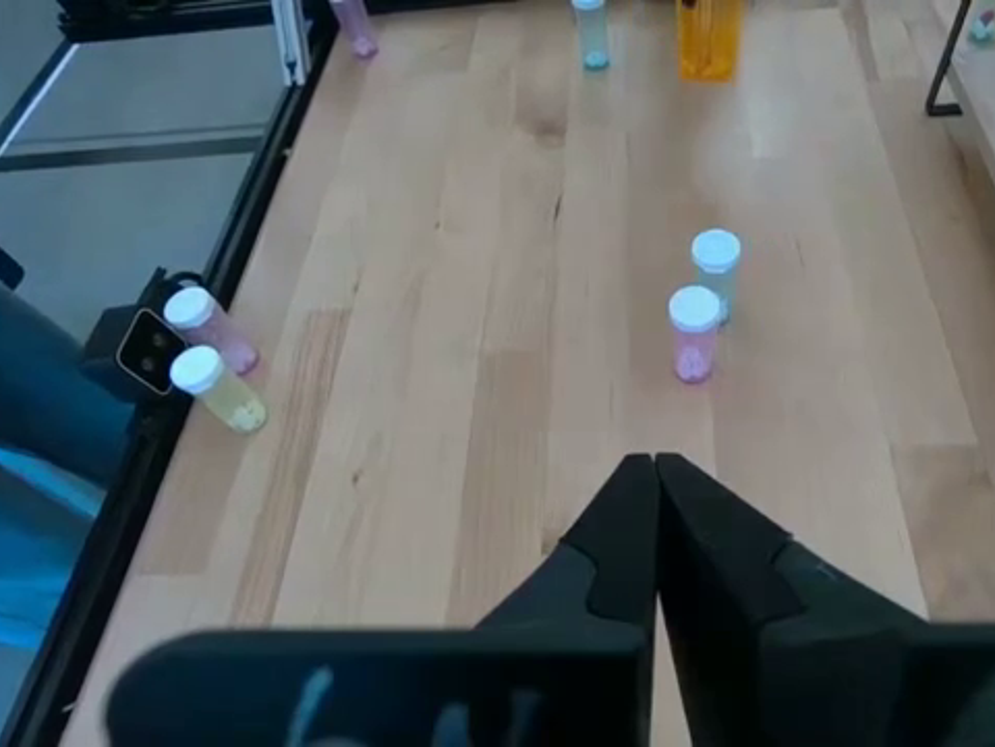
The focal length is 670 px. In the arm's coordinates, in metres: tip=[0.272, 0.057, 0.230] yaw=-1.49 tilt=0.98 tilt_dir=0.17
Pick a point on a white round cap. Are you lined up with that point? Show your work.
White round cap: pixel (200, 366)
Where the gripper would land if lowered vertically: (689, 704)
Gap right in the image ≈ -0.255 m
Gap up in the image ≈ 0.163 m
Image right, in the arm's axes = (cos(yaw), sin(yaw)) = (cos(-1.49), sin(-1.49)) = (0.081, -0.997)
Image up, in the arm's axes = (-sin(yaw), cos(yaw)) = (0.997, 0.081)
Move = gap right * image right + gap up * image up = -0.255 * (0.081, -0.997) + 0.163 * (0.997, 0.081) = (0.142, 0.267) m
New position = tip + move = (0.272, 0.057) + (0.142, 0.267) = (0.414, 0.324) m
Length of the move = sqrt(0.142^2 + 0.267^2) = 0.302 m
Lined up (within 0.02 m)? 0.302 >= 0.02, so no
